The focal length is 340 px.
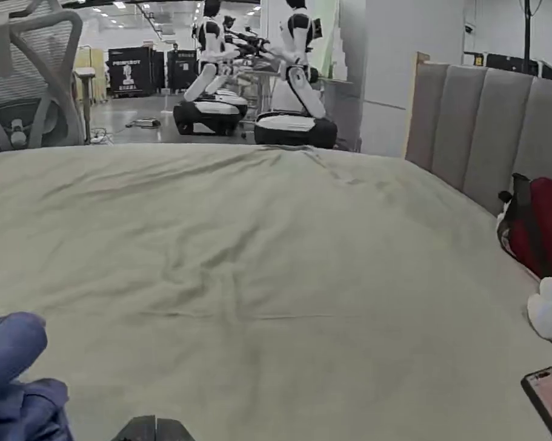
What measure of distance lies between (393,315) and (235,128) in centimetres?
351.5

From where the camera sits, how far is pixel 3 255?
1.147ft

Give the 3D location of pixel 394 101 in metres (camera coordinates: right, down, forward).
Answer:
(1.115, -1.065, 2.986)

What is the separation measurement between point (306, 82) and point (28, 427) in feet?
10.150

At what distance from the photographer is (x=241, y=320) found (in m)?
0.325

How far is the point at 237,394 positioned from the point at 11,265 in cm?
31.9

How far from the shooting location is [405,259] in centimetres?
50.3

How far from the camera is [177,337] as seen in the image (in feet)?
0.943

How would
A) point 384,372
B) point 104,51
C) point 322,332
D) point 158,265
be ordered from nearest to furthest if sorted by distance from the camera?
point 384,372, point 322,332, point 158,265, point 104,51

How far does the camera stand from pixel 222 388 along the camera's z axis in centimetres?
24.7

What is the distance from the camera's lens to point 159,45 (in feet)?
20.098

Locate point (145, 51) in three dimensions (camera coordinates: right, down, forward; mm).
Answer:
(-2251, -3361, 5890)

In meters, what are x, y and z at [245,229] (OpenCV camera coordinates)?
(-0.045, 0.013, 0.511)

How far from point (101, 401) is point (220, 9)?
4.050 metres

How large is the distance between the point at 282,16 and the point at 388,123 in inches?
128.50

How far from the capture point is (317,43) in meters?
3.225

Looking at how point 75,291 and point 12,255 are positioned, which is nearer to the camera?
point 75,291

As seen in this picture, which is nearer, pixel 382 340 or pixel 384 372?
pixel 384 372

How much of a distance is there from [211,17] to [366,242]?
11.667ft

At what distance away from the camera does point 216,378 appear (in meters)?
0.254

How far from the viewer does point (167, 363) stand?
25.7 cm

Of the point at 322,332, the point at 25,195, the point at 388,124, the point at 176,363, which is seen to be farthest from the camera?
the point at 388,124

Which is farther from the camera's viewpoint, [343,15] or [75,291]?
[343,15]
